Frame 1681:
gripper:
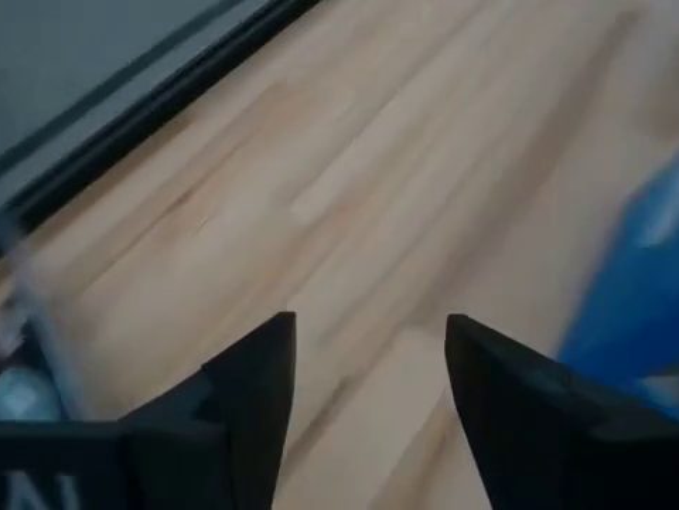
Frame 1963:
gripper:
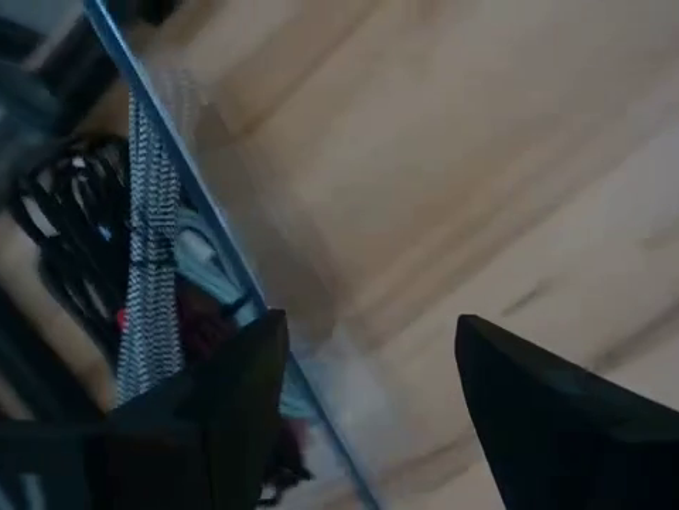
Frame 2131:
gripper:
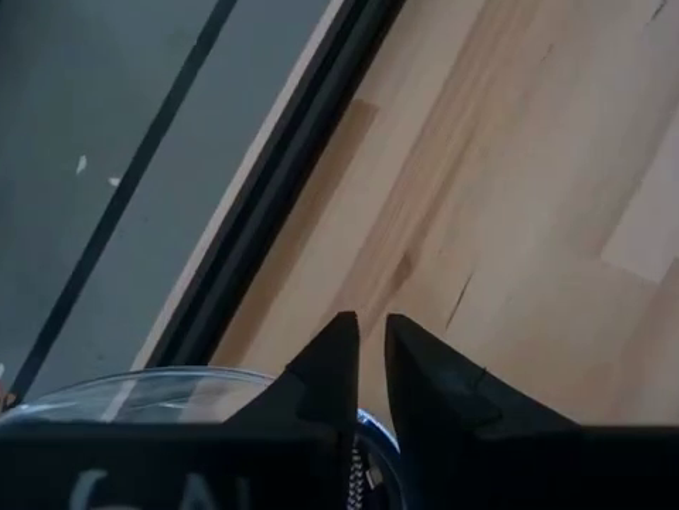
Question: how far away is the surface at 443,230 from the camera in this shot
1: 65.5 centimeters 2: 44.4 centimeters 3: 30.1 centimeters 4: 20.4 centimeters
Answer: 4

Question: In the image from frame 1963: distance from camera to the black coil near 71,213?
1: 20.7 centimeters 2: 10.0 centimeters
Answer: 1

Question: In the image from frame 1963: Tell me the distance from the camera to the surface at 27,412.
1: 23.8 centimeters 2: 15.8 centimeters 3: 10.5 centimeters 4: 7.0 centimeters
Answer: 1

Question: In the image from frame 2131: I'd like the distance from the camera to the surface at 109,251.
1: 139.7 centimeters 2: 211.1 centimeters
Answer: 1

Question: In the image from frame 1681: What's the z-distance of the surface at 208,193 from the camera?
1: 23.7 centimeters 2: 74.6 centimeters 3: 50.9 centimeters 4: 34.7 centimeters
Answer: 4

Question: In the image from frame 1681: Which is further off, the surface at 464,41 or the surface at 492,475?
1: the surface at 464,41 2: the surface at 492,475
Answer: 1

